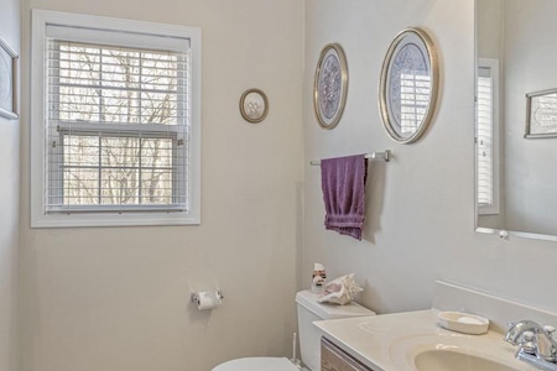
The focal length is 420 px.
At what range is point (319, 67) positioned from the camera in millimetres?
2489

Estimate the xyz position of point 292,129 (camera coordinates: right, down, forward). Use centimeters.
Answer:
(8, -35, 269)

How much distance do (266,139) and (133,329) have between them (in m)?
1.38

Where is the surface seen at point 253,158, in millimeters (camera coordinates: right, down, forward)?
(-160, -161, 2588)

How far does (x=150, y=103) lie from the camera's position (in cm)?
243

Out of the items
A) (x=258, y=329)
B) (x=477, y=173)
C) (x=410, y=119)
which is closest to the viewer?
(x=477, y=173)

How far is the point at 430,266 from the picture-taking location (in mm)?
1627

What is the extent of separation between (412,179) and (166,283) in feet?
4.80

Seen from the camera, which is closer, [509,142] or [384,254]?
[509,142]

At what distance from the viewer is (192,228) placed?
242 centimetres

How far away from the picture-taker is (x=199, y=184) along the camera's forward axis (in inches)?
96.2

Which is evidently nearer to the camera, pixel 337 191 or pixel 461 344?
pixel 461 344

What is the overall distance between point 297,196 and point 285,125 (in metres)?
0.45

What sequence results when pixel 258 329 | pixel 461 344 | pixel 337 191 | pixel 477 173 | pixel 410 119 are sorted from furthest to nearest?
1. pixel 258 329
2. pixel 337 191
3. pixel 410 119
4. pixel 477 173
5. pixel 461 344

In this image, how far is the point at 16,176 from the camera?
200 cm

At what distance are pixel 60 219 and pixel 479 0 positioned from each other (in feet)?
6.90

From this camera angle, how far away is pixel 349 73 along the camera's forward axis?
7.20 ft

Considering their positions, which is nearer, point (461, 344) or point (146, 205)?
point (461, 344)

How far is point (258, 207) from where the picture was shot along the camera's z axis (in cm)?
259

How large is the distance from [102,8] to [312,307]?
193cm

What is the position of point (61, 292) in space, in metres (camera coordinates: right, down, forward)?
(-1.17, 0.57, 2.14)

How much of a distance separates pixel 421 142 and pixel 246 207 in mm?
1184

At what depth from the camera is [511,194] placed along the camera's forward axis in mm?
1346
